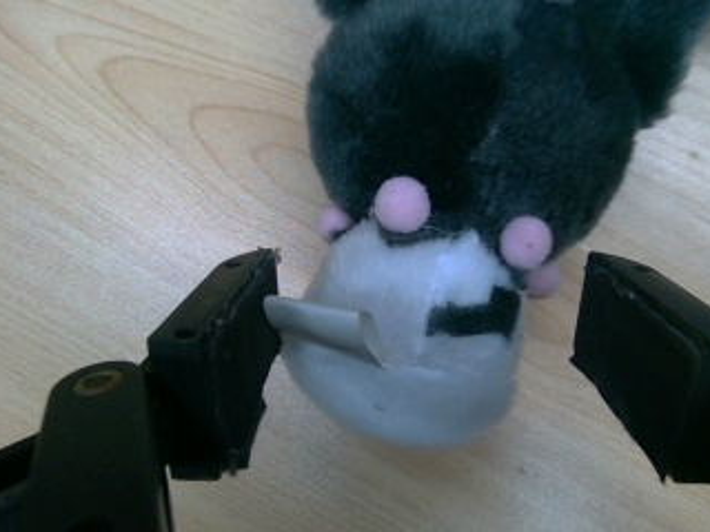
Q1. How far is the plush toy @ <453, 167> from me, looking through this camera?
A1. It's 3.4 in away.

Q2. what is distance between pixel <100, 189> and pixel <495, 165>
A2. My estimate is 4.6 in.

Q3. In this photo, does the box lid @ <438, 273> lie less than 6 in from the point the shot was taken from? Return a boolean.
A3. I don't see the box lid anywhere in the frame.

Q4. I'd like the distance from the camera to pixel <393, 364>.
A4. The camera is 2.9 in from pixel <393, 364>.

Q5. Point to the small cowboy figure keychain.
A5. There isn't a small cowboy figure keychain in this view.

